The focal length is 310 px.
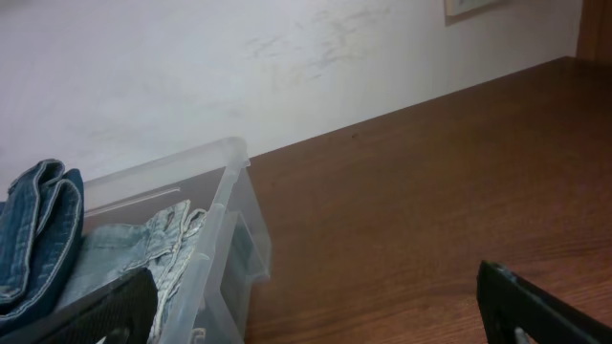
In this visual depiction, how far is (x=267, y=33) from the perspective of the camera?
0.541 metres

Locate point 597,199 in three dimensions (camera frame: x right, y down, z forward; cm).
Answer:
(28.6, 2.8, 29.9)

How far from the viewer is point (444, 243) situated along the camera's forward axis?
30.9cm

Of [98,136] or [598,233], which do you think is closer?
[598,233]

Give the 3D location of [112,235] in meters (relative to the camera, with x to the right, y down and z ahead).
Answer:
(-0.197, 0.067, 0.318)

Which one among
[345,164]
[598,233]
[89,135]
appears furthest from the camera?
[89,135]

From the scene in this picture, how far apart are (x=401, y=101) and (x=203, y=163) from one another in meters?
0.437

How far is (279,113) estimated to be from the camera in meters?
0.609

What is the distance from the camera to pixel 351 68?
1.915 feet

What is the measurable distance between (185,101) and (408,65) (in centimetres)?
43.0

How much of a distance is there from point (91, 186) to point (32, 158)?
363mm

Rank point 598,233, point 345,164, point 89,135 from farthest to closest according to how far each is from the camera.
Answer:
point 89,135, point 345,164, point 598,233

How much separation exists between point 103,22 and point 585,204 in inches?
27.35

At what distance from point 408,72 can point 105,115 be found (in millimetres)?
579

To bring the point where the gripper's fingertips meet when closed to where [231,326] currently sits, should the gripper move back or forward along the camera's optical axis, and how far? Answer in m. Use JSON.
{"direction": "forward", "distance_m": 0.145}

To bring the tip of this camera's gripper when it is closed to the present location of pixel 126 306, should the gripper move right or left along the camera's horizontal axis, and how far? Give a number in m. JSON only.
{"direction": "left", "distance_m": 0.043}

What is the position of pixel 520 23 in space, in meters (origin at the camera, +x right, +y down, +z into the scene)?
(0.410, -0.278, 0.579)

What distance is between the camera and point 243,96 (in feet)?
1.921

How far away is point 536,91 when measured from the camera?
0.526 m

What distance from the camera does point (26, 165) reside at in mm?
602

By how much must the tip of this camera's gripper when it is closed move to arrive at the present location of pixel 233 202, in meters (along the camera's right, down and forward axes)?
(-0.058, -0.009, 0.167)

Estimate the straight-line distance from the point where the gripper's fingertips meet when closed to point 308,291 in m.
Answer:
0.228

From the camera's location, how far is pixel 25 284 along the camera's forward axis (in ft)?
0.821

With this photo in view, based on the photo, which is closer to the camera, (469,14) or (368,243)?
(368,243)

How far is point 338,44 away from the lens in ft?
1.843

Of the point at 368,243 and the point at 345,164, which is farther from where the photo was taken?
the point at 345,164

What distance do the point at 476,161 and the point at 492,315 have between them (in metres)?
0.375
